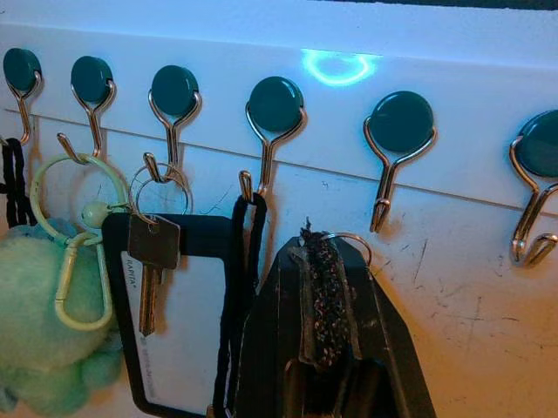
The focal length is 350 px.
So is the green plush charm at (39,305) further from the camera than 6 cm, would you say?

yes

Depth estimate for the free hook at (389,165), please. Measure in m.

0.110 m

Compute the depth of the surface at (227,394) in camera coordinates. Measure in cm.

14.7 cm

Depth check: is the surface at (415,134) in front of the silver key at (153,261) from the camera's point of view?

yes

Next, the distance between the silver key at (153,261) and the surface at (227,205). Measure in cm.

3.8 cm

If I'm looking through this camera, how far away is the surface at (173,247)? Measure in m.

0.136 m

